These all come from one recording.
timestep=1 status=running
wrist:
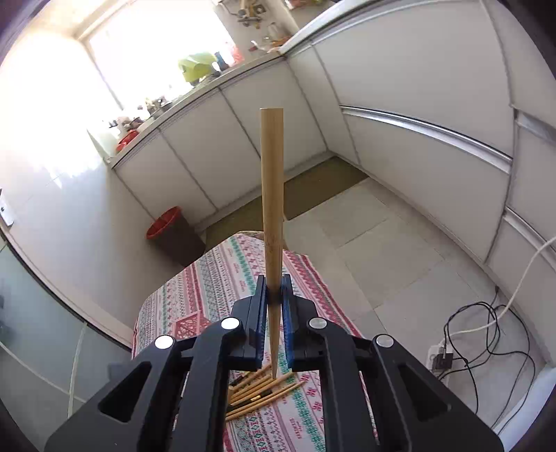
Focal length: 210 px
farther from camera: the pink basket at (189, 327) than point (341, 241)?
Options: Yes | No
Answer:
No
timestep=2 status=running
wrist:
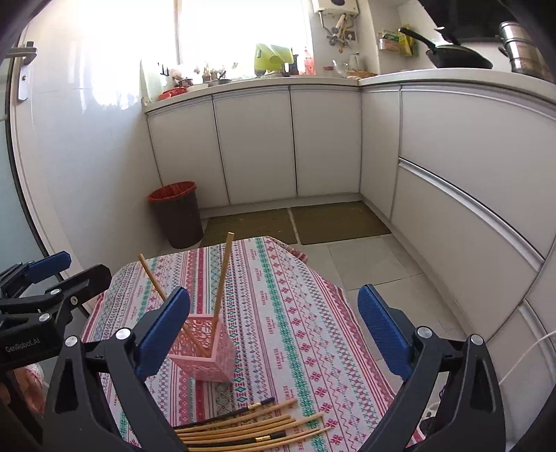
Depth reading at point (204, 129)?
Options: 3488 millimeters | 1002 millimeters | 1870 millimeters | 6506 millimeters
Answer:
1002 millimeters
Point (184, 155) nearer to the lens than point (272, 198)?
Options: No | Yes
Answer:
Yes
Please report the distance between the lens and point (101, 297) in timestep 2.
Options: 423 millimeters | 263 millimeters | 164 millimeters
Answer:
423 millimeters
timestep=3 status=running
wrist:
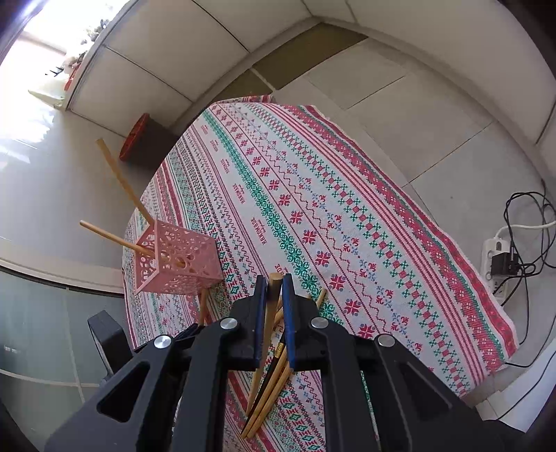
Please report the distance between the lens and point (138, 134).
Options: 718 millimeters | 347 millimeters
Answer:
718 millimeters
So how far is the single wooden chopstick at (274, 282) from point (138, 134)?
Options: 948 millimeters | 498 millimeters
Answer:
948 millimeters
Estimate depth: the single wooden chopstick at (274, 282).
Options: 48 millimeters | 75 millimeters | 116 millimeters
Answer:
116 millimeters
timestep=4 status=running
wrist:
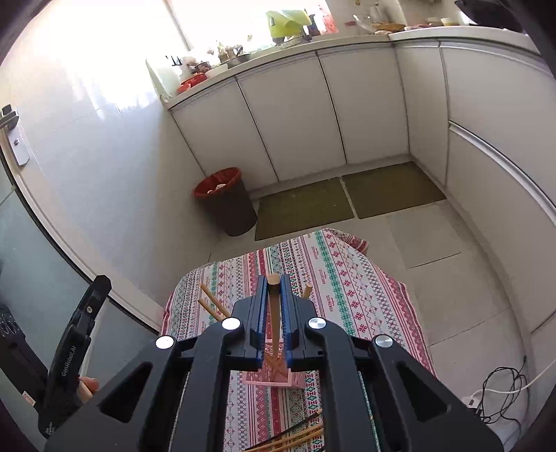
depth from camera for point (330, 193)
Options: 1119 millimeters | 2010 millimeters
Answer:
1119 millimeters
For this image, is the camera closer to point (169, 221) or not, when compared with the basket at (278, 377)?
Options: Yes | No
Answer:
No
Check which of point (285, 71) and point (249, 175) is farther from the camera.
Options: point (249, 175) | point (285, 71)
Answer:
point (249, 175)
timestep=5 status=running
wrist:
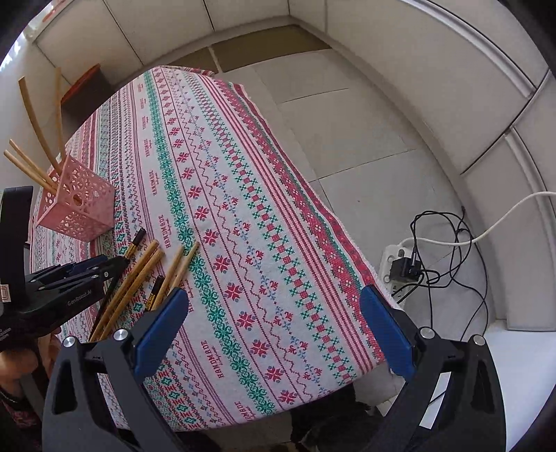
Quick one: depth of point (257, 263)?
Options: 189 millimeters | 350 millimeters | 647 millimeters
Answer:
189 millimeters
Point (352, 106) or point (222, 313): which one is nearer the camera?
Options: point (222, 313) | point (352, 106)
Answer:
point (222, 313)
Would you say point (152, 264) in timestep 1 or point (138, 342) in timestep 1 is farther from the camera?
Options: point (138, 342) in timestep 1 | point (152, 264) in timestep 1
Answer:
point (152, 264) in timestep 1
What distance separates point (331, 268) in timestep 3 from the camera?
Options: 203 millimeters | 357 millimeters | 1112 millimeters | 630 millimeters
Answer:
203 millimeters
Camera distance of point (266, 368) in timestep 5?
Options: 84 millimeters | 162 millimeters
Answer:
162 millimeters
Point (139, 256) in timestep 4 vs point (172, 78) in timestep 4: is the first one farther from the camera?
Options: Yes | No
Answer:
No
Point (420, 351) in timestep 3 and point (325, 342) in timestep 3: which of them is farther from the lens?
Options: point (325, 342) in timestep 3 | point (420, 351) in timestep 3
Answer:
point (420, 351) in timestep 3
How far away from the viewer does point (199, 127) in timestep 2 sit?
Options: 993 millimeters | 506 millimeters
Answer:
993 millimeters
